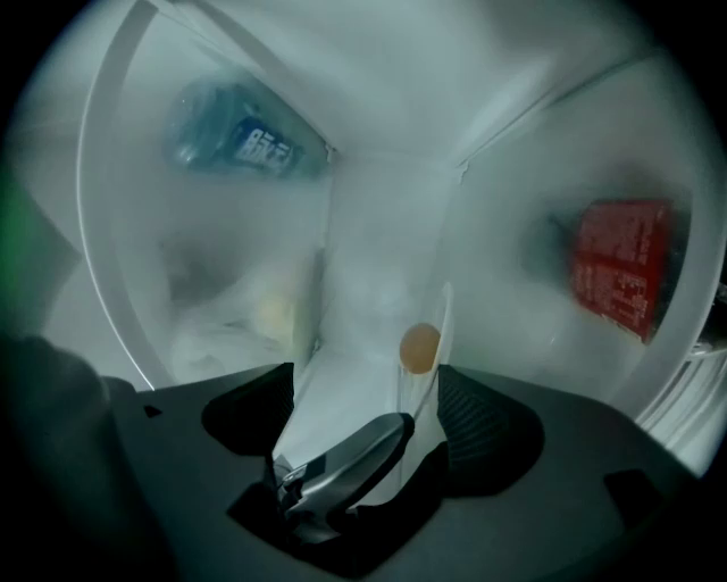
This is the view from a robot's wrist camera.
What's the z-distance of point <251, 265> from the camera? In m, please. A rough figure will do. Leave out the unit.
0.25
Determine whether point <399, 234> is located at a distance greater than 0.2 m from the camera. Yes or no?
Yes
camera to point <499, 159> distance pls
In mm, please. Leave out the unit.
113
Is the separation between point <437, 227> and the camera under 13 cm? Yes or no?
No
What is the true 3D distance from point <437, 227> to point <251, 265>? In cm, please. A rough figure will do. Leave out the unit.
31
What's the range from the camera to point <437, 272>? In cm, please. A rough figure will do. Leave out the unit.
27
